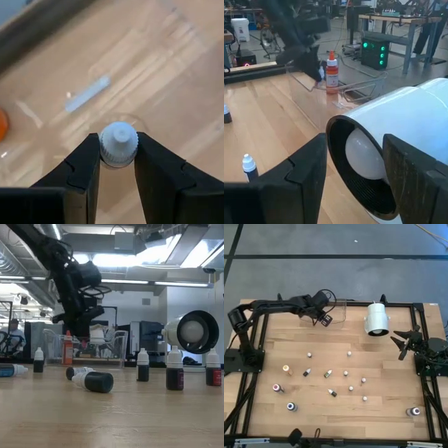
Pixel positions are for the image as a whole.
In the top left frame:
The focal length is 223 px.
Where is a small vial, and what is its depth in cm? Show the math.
Pixel: (118, 144)
Opposite edges: (118, 121), (118, 168)
Apparent size = 168 - 121 = 47 px
Physical size: about 2.0 cm
Depth = focal length * physical size / apparent size = 223 * 2.0 / 47 = 9.5 cm
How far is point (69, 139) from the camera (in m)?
0.187
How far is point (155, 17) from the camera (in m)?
0.204
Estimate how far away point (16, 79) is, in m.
0.197
